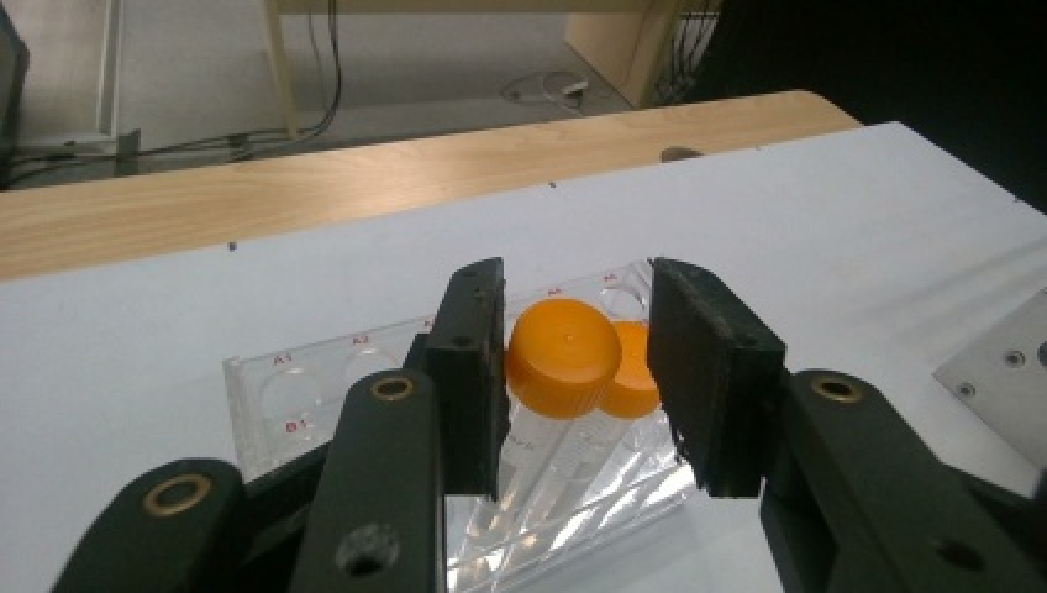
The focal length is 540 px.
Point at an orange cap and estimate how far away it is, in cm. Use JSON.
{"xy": [630, 401], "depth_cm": 10.2}
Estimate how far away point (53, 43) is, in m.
1.62
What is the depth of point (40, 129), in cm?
135.0
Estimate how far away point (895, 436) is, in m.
0.06
